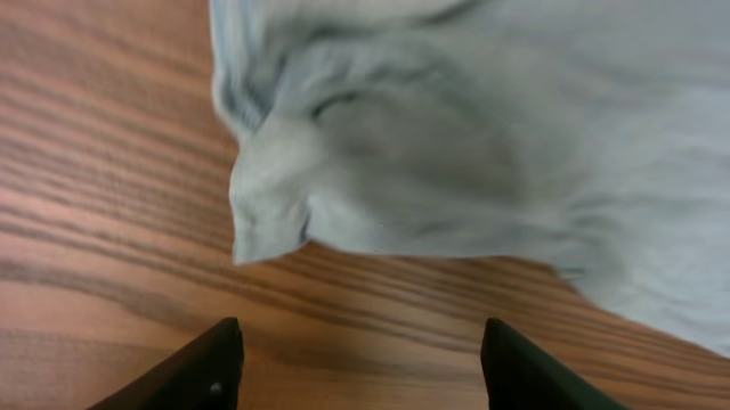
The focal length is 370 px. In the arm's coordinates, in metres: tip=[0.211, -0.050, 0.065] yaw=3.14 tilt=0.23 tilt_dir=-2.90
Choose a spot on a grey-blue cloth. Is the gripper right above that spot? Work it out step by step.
Grey-blue cloth: at (497, 126)
Going straight down, the gripper lands at: (330, 231)
Gap right in the image ≈ 0.079 m
Gap up in the image ≈ 0.036 m
Image right, in the arm's axes = (cos(yaw), sin(yaw)) = (cos(3.14), sin(3.14)) = (-1.000, 0.002)
Image up, in the arm's axes = (-sin(yaw), cos(yaw)) = (-0.002, -1.000)
Move = gap right × image right + gap up × image up = 0.079 × (-1.000, 0.002) + 0.036 × (-0.002, -1.000) = (-0.079, -0.036) m
New position = tip + move = (0.211, -0.050) + (-0.079, -0.036) = (0.132, -0.086) m
Distance to move = √((-0.079)² + (-0.036)²) = 0.087 m
Lined up (within 0.02 m)? 0.087 ≥ 0.02, so no
